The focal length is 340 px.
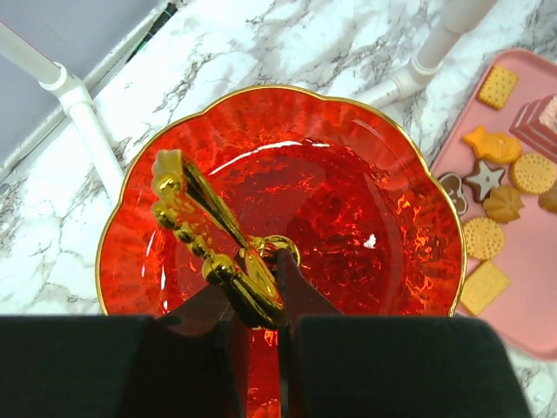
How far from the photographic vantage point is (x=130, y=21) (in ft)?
1.411

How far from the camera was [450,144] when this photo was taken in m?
0.395

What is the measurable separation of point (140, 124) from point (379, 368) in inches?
17.51

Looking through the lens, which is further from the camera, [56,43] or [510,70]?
[510,70]

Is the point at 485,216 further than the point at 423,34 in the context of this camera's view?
No

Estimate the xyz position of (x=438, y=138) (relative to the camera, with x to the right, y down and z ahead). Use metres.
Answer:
(0.185, -0.088, 0.401)

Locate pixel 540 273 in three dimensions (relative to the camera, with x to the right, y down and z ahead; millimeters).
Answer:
(289, 67, 375)

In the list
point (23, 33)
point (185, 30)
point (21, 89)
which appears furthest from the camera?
point (185, 30)

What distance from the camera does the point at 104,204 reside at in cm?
40.7

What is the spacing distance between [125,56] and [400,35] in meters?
0.348

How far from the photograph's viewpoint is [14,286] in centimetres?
40.0

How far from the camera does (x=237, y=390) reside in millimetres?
75

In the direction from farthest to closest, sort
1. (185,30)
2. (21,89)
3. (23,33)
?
(185,30) > (21,89) > (23,33)

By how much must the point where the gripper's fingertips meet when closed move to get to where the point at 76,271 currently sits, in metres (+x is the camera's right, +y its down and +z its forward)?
(-0.236, 0.050, 0.250)

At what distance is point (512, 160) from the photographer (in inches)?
14.89

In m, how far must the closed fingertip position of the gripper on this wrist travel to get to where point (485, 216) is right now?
0.332

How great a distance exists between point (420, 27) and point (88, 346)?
0.494 metres

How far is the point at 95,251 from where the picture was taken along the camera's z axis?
1.337ft

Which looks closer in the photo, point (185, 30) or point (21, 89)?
point (21, 89)

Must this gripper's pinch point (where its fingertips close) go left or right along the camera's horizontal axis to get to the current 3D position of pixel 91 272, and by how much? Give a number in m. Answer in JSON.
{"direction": "left", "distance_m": 0.216}

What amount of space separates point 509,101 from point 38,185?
576 millimetres

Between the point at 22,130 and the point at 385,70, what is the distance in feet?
1.480

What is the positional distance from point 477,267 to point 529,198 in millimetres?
102

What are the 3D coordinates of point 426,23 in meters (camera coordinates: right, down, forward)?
(0.179, -0.234, 0.418)

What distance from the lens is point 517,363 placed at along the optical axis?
367mm

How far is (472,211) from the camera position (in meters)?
0.384

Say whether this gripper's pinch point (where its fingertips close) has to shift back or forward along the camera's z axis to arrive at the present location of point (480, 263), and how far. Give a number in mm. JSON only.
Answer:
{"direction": "forward", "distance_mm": 228}
